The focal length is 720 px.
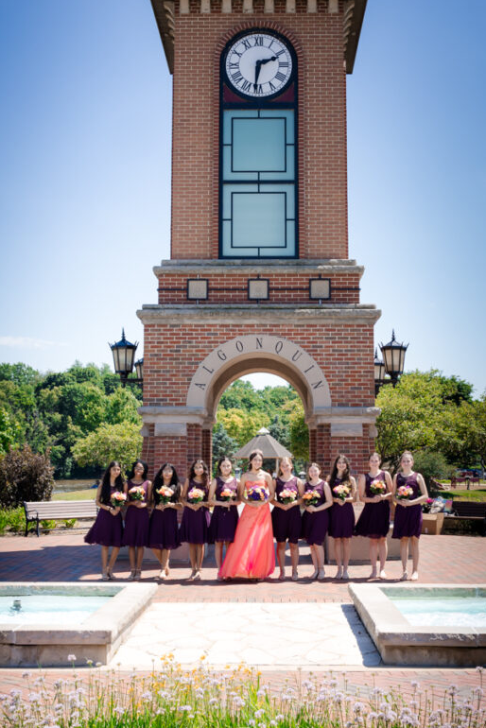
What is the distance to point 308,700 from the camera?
4.80 meters

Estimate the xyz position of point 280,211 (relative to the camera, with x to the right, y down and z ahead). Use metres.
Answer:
(0.75, -3.08, 14.35)

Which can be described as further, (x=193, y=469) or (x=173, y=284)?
(x=173, y=284)

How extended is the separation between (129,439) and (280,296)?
36.4 metres

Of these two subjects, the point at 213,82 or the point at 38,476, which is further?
the point at 38,476

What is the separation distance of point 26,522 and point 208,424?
5893 millimetres

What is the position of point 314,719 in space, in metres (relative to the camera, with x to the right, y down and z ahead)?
(0.43, 2.16, 4.45)

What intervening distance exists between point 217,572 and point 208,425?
388 centimetres

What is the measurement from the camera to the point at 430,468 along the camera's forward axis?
105 feet

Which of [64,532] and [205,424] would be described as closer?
[205,424]

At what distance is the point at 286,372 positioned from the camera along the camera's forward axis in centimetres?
1594

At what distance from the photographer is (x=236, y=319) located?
13.4 metres

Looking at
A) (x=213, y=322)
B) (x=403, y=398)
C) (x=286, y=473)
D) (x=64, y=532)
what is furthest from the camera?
(x=403, y=398)

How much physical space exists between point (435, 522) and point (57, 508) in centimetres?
921

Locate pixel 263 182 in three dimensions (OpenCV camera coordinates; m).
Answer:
(0.41, -3.70, 14.44)

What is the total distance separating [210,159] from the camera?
47.1ft

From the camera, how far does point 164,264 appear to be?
13.9 meters

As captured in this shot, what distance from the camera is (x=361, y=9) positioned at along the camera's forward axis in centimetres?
1493

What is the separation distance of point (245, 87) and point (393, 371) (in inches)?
262

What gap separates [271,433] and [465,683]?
2316 inches

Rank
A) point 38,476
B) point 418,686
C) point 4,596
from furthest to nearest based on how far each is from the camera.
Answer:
point 38,476 > point 4,596 > point 418,686

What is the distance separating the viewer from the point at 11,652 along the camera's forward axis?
6.60 meters

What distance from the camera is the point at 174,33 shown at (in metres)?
14.7
